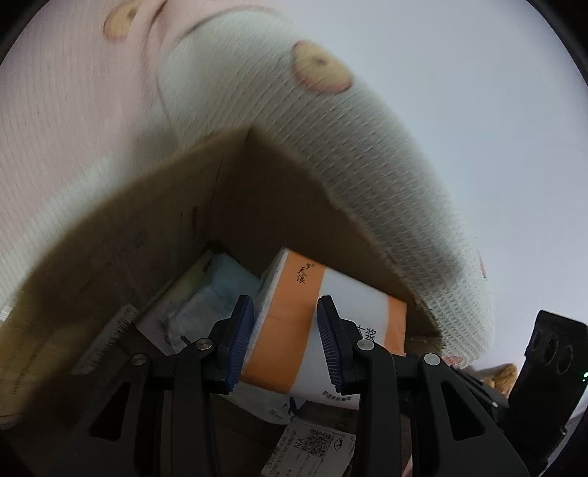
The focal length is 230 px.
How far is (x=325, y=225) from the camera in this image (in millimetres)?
181

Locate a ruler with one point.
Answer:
(110, 338)

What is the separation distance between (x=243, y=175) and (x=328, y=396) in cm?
17.2

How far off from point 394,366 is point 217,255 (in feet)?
0.691

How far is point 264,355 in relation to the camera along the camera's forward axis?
0.116 meters

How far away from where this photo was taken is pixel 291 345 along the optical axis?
124 mm

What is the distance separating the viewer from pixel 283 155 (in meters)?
0.160

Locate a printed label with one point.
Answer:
[312, 448]

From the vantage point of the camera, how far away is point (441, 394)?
2.01 inches

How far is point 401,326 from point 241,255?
170 millimetres

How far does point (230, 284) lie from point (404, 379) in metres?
0.193

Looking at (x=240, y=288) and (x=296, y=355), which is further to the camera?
(x=240, y=288)

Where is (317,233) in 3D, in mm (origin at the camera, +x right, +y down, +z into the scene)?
(22, -6, 187)

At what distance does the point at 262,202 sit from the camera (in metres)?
0.191

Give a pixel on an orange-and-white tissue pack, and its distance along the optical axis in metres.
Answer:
(286, 330), 0.128 metres

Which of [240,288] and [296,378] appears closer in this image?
[296,378]

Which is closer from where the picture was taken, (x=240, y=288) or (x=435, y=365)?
(x=435, y=365)

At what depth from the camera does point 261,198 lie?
7.40 inches

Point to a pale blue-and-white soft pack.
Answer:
(206, 294)

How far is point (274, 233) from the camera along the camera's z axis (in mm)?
207

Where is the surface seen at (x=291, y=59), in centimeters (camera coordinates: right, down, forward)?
(0.1, -16.1, 15.5)
